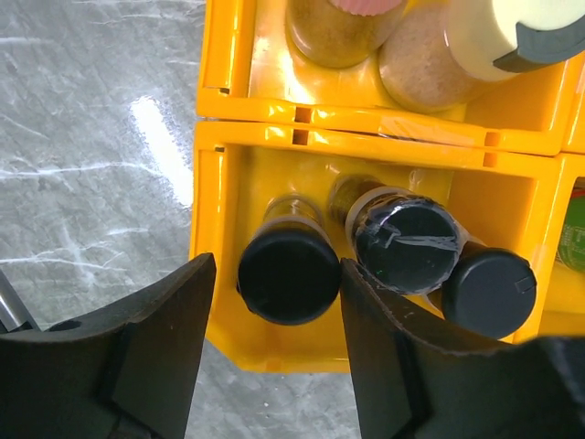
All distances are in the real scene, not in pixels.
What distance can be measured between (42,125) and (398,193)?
0.728ft

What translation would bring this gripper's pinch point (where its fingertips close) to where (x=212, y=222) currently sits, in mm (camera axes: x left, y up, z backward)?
(38, 17, -50)

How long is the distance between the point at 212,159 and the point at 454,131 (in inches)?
4.76

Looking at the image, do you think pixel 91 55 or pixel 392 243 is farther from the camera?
pixel 91 55

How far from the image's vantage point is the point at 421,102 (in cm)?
20.8

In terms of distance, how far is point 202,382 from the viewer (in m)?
0.266

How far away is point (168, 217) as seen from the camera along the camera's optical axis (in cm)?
24.0

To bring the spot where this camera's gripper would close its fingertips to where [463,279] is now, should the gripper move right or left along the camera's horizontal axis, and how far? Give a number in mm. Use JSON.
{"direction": "right", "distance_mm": 75}

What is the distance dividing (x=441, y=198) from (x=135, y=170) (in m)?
0.205

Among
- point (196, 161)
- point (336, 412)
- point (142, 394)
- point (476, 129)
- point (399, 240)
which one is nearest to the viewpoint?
point (142, 394)

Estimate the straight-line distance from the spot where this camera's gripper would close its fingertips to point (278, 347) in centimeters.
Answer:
6.0

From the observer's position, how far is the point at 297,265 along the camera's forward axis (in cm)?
13.2

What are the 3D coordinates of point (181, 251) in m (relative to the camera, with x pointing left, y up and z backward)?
(0.075, -0.021, -0.245)

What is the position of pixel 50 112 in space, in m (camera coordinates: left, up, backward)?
(0.152, 0.069, -0.223)

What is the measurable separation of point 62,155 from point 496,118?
265 mm

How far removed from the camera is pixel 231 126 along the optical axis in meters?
0.173

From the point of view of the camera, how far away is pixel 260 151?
231 millimetres

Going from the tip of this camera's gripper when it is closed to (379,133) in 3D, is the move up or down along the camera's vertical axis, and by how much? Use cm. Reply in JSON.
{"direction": "up", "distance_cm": 5.7}

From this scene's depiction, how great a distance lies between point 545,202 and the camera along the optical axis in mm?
169

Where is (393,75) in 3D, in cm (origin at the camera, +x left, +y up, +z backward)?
(-6.0, 8.6, -21.0)

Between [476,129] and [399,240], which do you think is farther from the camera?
[476,129]

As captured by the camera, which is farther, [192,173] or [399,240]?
[192,173]

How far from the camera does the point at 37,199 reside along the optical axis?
23.3 centimetres

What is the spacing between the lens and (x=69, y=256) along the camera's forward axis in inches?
9.51

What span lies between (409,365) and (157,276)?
0.217 m

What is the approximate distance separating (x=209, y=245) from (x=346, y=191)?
8.4 cm

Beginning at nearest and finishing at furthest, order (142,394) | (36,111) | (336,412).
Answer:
(142,394)
(36,111)
(336,412)
